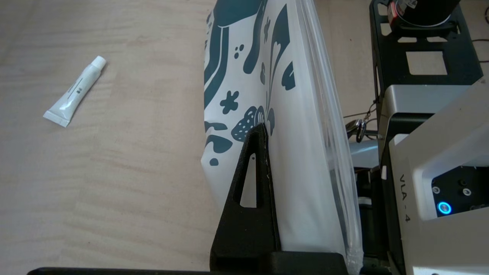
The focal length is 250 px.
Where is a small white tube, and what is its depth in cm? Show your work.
Pixel: (58, 114)
Edges: (53, 121), (104, 65)
Span in the image = √((104 - 53)² + (121 - 65)²) = 76 px
Physical span ≈ 6.9 cm
Distance = focal length × physical span / span in the image = 250 × 6.9 / 76 = 22.7 cm
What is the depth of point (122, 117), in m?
0.221
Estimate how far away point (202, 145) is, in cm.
20.6
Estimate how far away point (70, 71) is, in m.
0.247
